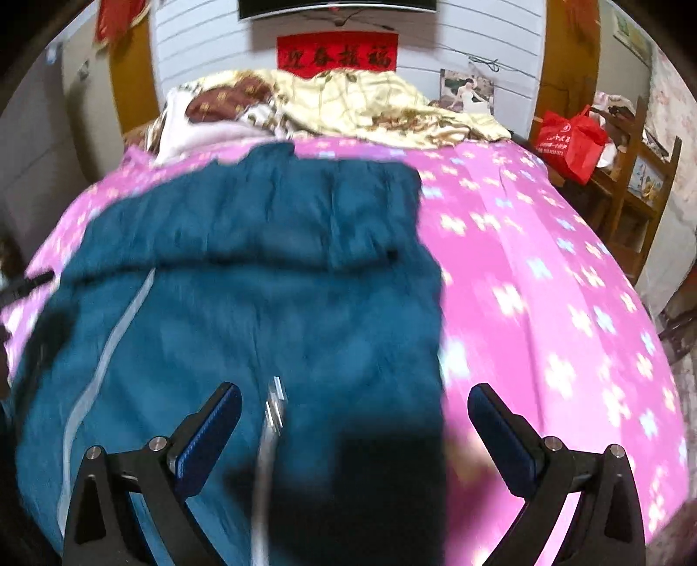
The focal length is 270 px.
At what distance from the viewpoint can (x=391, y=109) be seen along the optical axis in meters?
0.69

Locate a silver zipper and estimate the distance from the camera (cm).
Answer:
[272,413], 15.0 cm

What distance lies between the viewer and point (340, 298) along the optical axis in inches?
7.87

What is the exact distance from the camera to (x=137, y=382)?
14.6 cm

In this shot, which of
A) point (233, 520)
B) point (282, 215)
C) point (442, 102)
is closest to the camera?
point (233, 520)

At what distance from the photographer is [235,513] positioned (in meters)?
0.11

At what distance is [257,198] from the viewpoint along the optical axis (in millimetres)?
228

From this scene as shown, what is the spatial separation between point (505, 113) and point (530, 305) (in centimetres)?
110.4

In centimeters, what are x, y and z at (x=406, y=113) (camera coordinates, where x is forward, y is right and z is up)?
(68.2, 17.5, 62.9)

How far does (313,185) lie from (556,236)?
14.84 inches

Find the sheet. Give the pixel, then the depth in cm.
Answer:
[544,283], 25.7 cm

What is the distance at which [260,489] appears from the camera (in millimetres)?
119

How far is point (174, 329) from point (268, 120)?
717 mm

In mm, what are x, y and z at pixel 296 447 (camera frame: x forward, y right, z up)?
(136, -31, -78)

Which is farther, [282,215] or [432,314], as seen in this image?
[282,215]

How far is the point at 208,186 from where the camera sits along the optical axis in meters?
0.23

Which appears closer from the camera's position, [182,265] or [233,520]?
[233,520]

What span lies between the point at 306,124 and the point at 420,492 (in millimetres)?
804

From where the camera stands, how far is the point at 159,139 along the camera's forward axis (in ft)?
2.15
